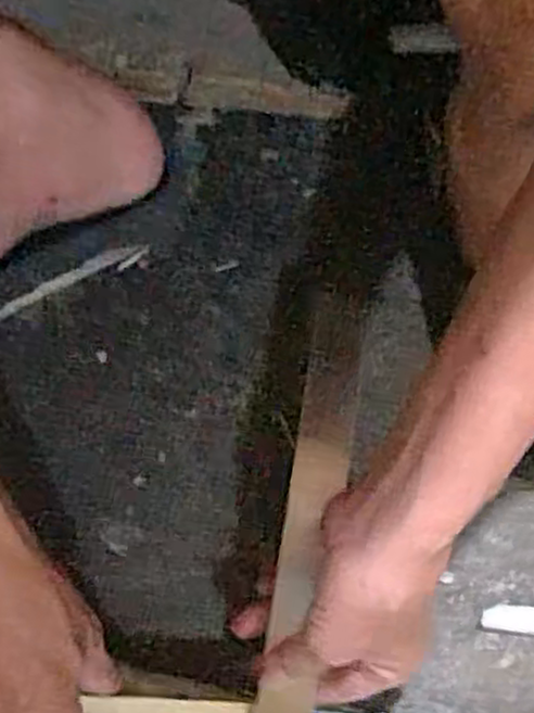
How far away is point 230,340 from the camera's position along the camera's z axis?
0.546 m

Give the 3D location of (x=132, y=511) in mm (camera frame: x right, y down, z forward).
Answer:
(-84, 98, 514)

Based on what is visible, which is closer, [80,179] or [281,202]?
[80,179]

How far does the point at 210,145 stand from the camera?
0.571 meters

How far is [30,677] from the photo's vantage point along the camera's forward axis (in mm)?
350

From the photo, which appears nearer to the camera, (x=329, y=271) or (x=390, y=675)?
(x=390, y=675)

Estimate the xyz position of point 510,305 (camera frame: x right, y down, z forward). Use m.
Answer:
(0.098, -0.020, 0.327)

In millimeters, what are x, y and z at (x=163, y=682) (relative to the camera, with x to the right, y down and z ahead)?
(-56, 174, 423)

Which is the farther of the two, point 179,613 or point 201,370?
point 201,370

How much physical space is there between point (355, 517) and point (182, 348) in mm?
223

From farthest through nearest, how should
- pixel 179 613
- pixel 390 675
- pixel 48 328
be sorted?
1. pixel 48 328
2. pixel 179 613
3. pixel 390 675

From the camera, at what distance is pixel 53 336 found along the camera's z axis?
1.769ft

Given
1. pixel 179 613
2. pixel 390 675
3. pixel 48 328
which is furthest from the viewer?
pixel 48 328

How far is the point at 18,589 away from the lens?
1.158ft

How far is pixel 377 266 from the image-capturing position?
54.3 cm

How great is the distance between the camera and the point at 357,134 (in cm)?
55.9

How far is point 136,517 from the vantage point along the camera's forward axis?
1.679ft

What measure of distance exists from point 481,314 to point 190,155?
29.1 cm

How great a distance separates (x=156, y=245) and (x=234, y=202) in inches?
2.36

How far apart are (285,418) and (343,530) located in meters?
0.175

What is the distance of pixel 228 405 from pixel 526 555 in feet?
0.688

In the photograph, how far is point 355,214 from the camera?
55.4 cm

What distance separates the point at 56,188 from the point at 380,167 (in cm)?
20.5
